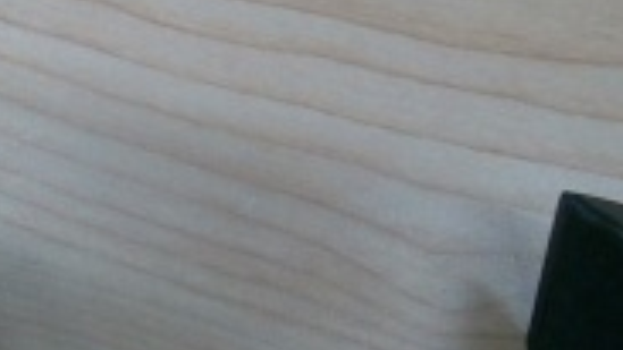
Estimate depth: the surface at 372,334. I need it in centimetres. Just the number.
10.5
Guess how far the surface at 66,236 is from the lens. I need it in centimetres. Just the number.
10.3
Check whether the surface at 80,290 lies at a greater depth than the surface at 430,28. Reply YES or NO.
NO
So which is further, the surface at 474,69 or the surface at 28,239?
surface at 474,69
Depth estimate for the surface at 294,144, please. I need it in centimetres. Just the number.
11.7
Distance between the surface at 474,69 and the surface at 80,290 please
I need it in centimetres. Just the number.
7.4
